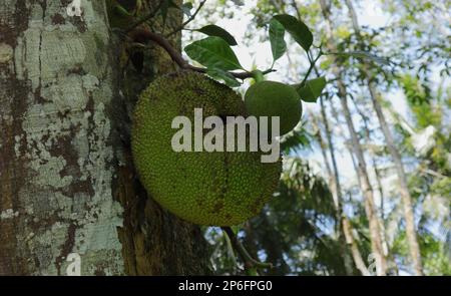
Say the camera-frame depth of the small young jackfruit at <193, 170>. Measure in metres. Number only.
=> 1.30
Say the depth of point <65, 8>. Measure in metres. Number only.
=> 1.27
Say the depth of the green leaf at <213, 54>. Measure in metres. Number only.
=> 1.45
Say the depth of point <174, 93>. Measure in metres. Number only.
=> 1.37
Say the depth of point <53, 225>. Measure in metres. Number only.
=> 1.16
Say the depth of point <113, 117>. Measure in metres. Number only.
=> 1.27
